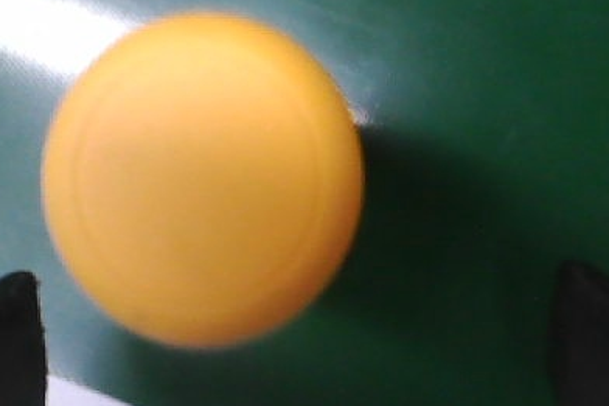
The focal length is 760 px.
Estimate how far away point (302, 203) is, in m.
0.092
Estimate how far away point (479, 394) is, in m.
0.160
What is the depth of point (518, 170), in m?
0.163
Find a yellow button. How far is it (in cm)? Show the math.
Pixel: (202, 167)
Endpoints: (90, 295), (319, 65)
Apparent span = √((319 − 90)² + (295 − 65)²) = 325 px
Real span ≈ 4.0 cm
Distance = focal length × real span / apparent span = 760 × 4.0 / 325 = 9.4 cm
